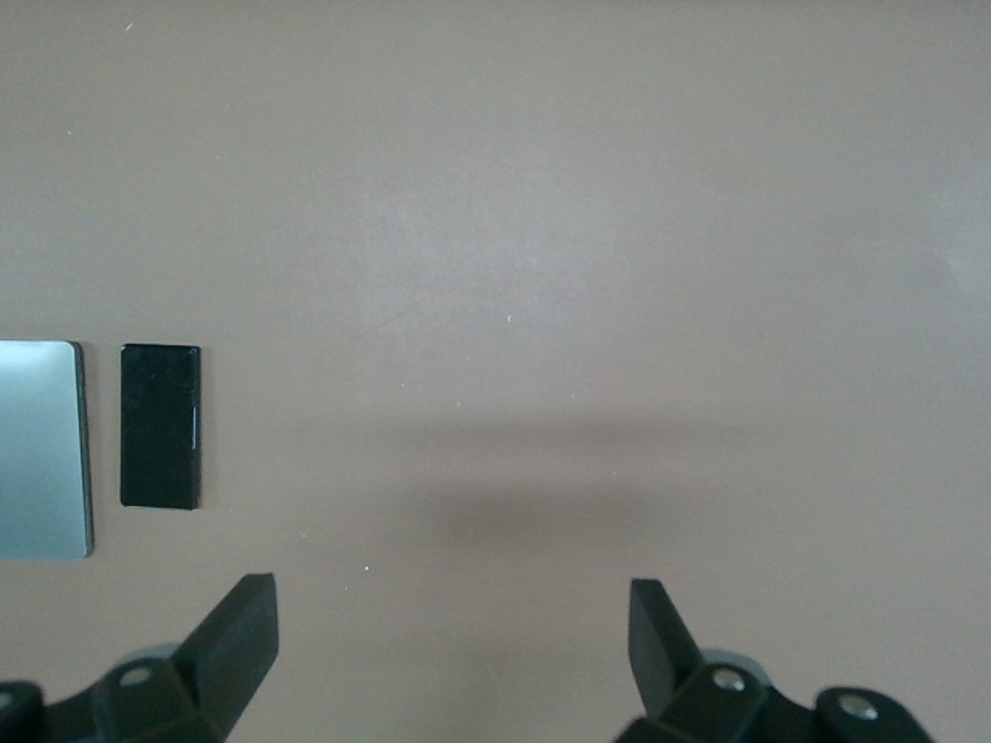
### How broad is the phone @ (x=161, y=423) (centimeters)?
Just about 7.6 centimeters.

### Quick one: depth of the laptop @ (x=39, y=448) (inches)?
It's roughly 22.4 inches from the lens.

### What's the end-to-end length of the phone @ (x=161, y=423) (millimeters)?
Probably 155 millimeters.

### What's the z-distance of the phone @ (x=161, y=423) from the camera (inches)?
About 22.3 inches.

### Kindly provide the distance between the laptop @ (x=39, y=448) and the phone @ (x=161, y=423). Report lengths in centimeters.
Looks like 12.2 centimeters.

